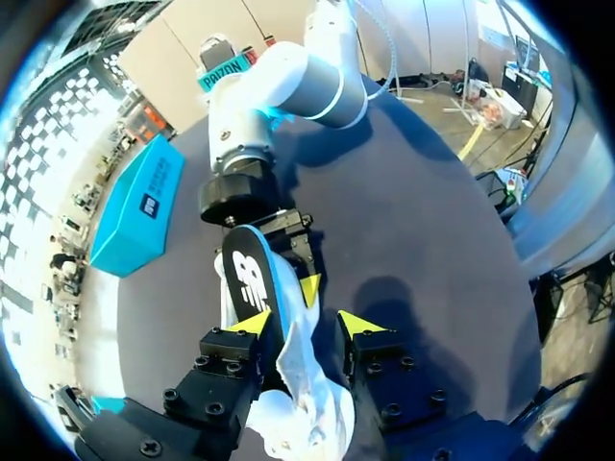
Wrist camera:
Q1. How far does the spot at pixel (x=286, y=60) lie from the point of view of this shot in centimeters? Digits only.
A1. 17.0

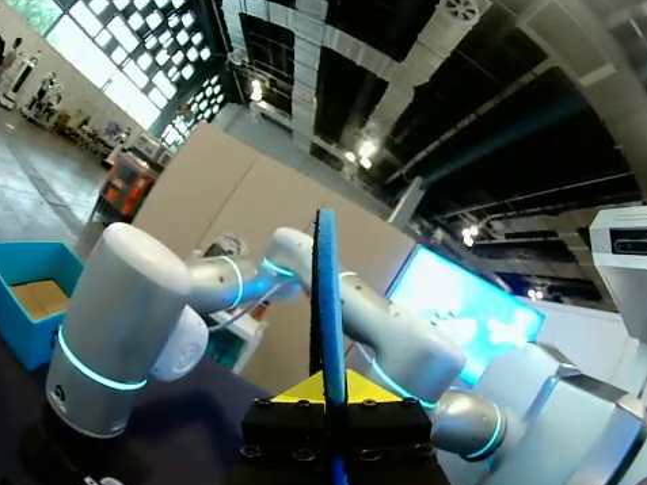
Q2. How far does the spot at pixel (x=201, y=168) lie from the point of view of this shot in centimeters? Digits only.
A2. 247.3

